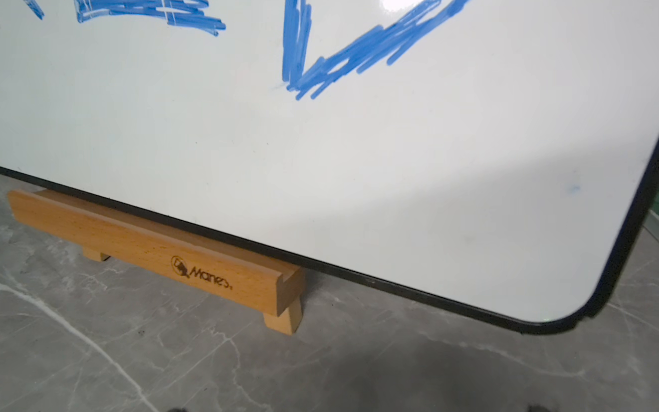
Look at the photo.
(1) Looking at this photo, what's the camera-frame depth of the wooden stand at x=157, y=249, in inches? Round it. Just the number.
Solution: 7
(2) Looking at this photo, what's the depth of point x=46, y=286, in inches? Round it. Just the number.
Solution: 10
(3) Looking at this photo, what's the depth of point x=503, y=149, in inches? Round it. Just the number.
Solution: 5
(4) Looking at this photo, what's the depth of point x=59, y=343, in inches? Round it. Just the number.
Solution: 8
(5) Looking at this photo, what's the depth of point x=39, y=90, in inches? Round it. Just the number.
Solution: 8
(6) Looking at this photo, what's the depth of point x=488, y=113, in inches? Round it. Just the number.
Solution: 5
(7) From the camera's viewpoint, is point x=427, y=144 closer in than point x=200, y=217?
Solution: yes
